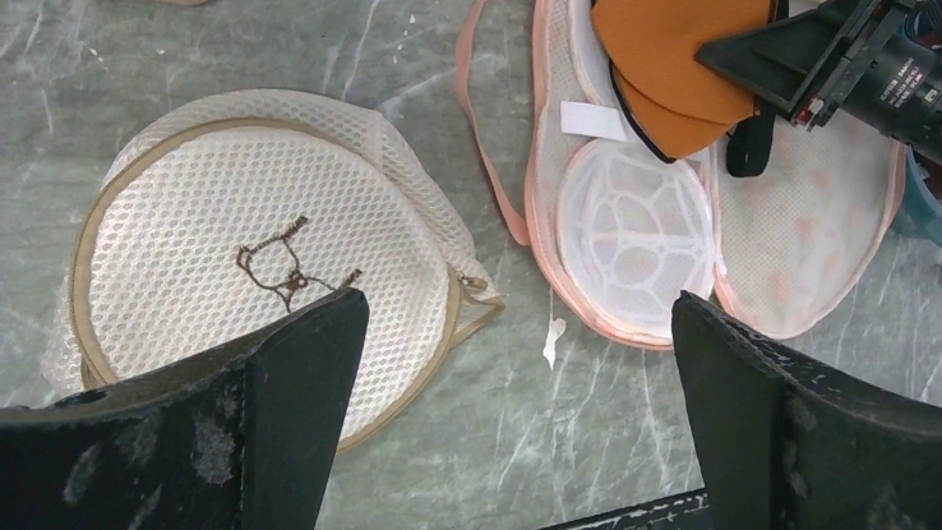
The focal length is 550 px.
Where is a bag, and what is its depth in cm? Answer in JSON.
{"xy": [272, 202], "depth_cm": 26.2}
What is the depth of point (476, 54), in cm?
36.2
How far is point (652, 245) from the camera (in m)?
0.41
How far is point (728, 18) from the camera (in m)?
0.39
